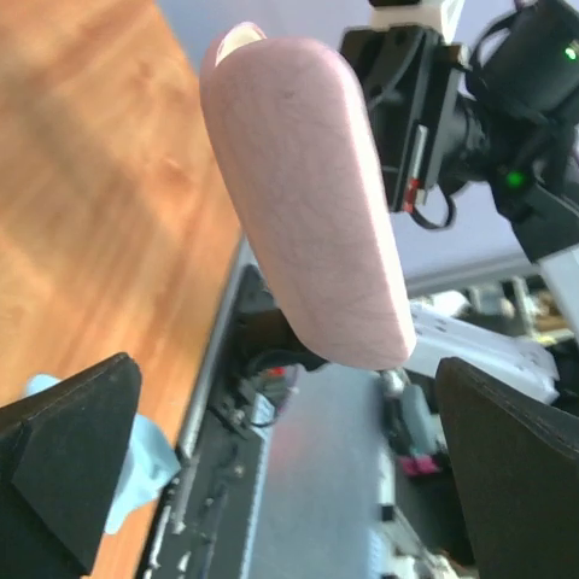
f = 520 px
| lateral correction for the light-blue cloth at (151, 467) | left |
| the pink case at (279, 85) lateral position vs fingertips (centimetres; use signs: + is left) | 0.3 |
| the pink case at (279, 85) forward distance from tips along the gripper's pointing direction (centimetres) | 8.4 |
| tool tip to the light-blue cloth at (151, 467) along axis (centimetres) | 6.3 |
